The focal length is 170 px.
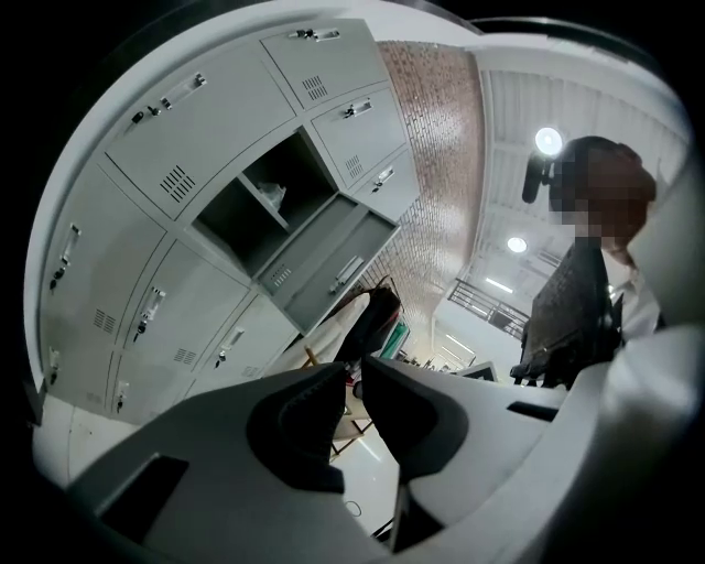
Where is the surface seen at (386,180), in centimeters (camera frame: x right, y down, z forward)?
(14.1, -44.7, 66.3)

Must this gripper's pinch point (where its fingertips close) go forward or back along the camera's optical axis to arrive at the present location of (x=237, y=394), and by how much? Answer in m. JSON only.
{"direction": "back", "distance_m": 0.058}

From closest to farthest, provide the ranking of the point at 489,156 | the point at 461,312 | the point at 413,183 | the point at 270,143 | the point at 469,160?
the point at 270,143, the point at 413,183, the point at 469,160, the point at 489,156, the point at 461,312

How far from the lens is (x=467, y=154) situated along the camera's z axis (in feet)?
6.241

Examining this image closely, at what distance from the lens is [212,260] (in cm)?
37.6

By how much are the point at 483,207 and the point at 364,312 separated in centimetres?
428.1

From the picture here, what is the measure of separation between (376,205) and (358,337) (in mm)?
913

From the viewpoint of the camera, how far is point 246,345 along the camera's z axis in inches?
22.08

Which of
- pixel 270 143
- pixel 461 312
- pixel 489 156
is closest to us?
pixel 270 143

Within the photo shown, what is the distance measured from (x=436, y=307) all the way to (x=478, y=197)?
2976 mm

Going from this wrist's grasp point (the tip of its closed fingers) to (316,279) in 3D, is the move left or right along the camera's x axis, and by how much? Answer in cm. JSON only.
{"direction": "left", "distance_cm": 11.7}

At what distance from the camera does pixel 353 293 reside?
4.470 ft

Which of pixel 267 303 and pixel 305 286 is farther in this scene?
pixel 267 303

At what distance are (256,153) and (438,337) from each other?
5379 millimetres

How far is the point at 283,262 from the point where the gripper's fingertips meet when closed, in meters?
0.474

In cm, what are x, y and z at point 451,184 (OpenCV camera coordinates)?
(135.1, -135.0, 193.8)

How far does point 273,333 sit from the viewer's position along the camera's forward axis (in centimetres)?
63.1

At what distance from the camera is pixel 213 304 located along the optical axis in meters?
0.420

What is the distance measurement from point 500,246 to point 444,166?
3572 mm

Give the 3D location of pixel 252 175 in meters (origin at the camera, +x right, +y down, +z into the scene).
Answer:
(-0.466, -0.486, 0.620)

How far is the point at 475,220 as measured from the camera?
11.609 ft

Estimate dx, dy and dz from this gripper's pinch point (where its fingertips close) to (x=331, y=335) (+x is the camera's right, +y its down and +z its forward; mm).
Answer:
(-169, 326, 1008)

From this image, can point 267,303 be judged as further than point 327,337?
No

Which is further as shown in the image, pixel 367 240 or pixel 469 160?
pixel 469 160

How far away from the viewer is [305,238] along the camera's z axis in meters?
0.522

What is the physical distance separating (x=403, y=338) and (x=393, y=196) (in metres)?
1.506

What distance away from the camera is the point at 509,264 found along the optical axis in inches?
142.34
